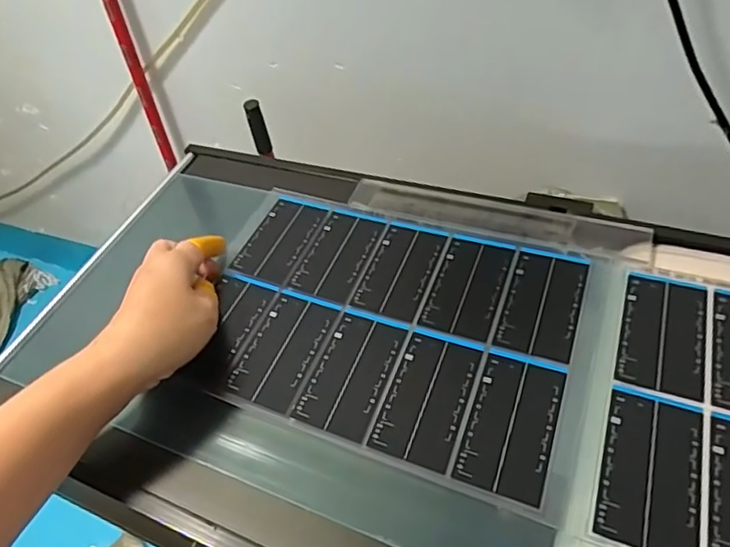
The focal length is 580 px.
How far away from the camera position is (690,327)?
15.42 inches

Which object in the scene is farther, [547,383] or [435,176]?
[435,176]

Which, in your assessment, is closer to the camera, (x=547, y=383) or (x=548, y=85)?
(x=547, y=383)

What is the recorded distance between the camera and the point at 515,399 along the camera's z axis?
1.196ft

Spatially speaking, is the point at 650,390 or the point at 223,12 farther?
the point at 223,12

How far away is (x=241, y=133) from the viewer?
97.8cm

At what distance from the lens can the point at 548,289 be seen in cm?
42.1

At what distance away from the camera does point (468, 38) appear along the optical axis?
0.817m

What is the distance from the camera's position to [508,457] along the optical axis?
1.119 feet

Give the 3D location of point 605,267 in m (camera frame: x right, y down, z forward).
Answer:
(0.169, -0.005, 0.431)

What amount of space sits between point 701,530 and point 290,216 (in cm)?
34.4

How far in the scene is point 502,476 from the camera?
33.4cm

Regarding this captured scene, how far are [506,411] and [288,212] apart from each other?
243 millimetres

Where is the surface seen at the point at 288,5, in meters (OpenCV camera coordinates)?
(-0.106, -0.370, 0.794)

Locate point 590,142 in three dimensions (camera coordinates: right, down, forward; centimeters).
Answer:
(31.1, -18.3, 84.1)

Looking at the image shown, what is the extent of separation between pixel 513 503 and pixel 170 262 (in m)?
0.248

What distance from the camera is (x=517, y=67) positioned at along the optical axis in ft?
2.716

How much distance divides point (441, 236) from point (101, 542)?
1.036 meters

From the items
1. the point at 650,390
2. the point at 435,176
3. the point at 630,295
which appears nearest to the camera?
the point at 650,390

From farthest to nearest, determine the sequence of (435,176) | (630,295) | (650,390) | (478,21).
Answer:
1. (435,176)
2. (478,21)
3. (630,295)
4. (650,390)

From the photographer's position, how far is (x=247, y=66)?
88.3 cm

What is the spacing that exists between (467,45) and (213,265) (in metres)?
0.546

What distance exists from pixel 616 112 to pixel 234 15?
54.0cm
